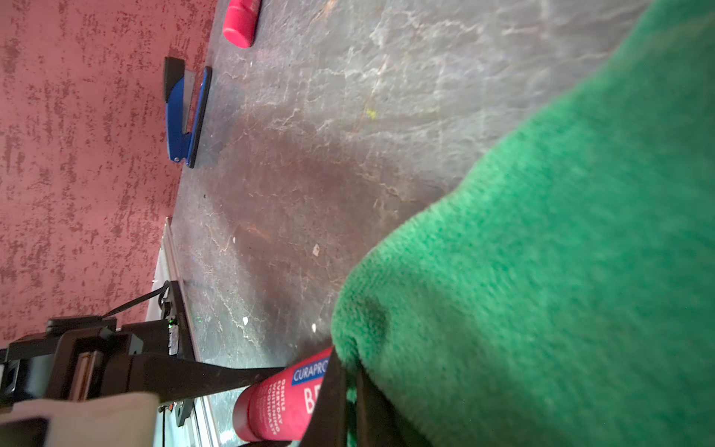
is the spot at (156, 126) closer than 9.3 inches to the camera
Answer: No
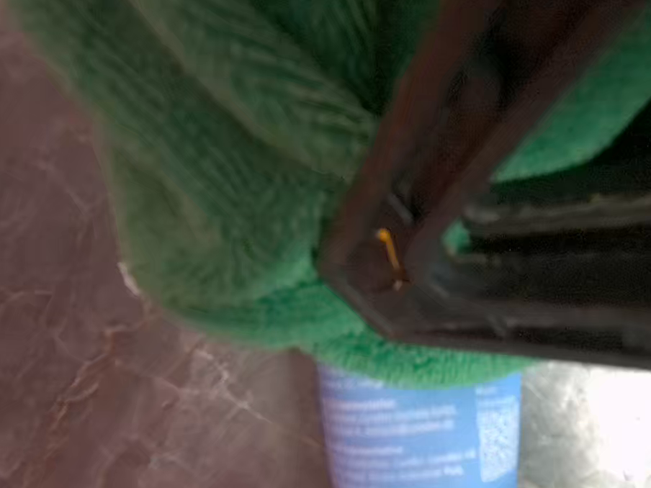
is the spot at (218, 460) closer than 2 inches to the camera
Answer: No
